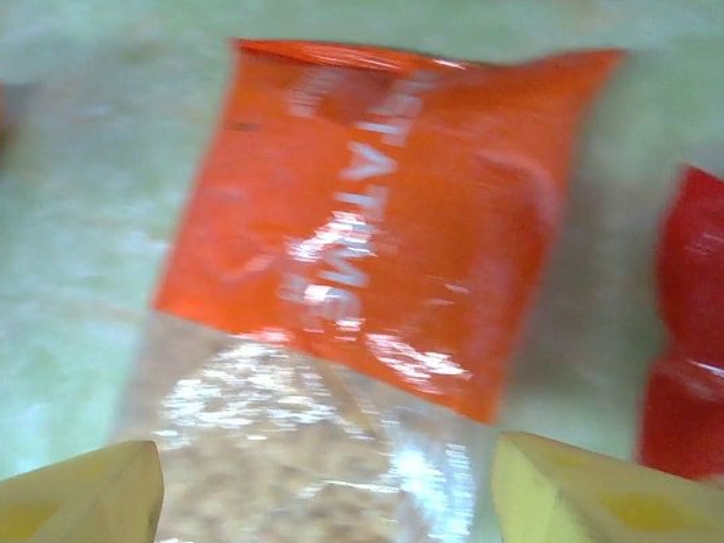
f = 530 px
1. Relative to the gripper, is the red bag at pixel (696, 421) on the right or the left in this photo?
right
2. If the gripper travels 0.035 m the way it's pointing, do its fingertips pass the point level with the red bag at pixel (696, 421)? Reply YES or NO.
NO.
